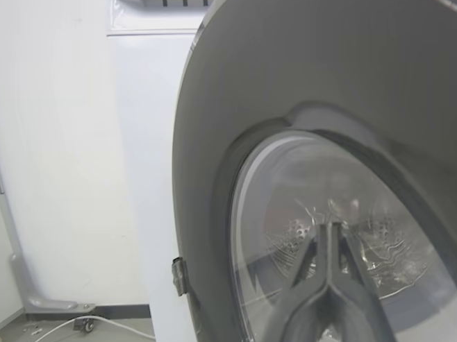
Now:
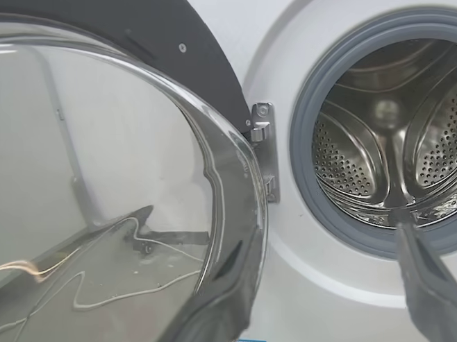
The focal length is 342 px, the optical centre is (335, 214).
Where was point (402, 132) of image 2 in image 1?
[358, 198]
